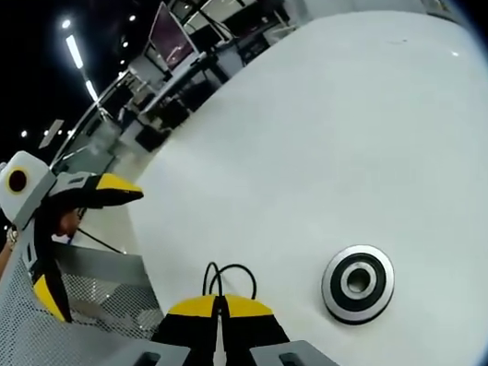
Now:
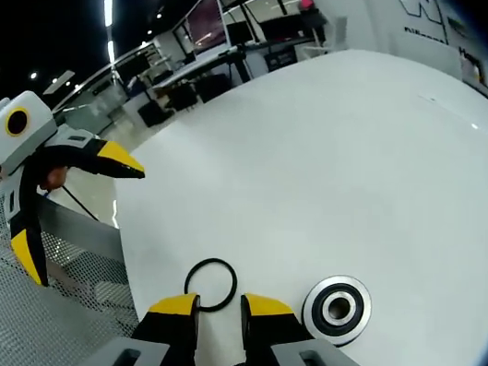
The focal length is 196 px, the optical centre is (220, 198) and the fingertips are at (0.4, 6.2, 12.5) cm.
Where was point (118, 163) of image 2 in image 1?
[117, 191]
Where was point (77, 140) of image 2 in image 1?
[77, 182]
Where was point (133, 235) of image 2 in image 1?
[153, 258]
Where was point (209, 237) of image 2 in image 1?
[222, 242]
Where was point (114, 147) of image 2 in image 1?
[109, 177]
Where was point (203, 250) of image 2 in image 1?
[219, 255]
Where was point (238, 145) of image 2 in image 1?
[230, 144]
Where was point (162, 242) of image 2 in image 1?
[180, 257]
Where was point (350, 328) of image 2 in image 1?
[375, 299]
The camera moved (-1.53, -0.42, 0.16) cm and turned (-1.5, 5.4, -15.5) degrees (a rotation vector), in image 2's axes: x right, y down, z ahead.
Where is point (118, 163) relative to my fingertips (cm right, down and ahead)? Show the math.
Match in image 1: (117, 191)
Lens distortion: noticeable, but triangulation still works here
Without the rotation = (117, 191) rotated by (1.5, -5.4, 15.5) degrees = (99, 154)
Shift in x = 99 - 118 = -19 px
Pixels from centre = 99 - 220 = -121 px
Depth = (focal length × move right - pixels from centre × move ahead) / shift = (196 × (-1.53) - (-121) × 0.16) / (-19) = (-299.88 - (-19.36)) / (-19) = -280.52 / (-19) = 14.8 cm
Right of the camera ≈ -8.6 cm
Down from the camera ≈ -3.0 cm
Offset = (right, down, depth) - fingertips = (-8.6, -3.0, 14.8) - (0.4, 6.2, 12.5) = (-9.0, -9.2, 2.3) cm
Is that point where the fingertips would close? no
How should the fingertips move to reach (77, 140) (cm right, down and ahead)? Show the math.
Match in image 1: (77, 182)
Lens distortion: noticeable, but triangulation still works here
Without the rotation = (77, 182) rotated by (1.5, -5.4, 15.5) degrees = (57, 132)
Shift in x = 57 - 77 = -20 px
Pixels from centre = 57 - 220 = -163 px
Depth = (focal length × move right - pixels from centre × move ahead) / shift = (196 × (-1.53) - (-163) × 0.16) / (-20) = (-299.88 - (-26.08)) / (-20) = -273.8 / (-20) = 13.7 cm
Right of the camera ≈ -12.9 cm
Down from the camera ≈ -5.2 cm
Offset = (right, down, depth) - fingertips = (-12.9, -5.2, 13.7) - (0.4, 6.2, 12.5) = (-13.3, -11.4, 1.2) cm
Is that point where the fingertips would close? no
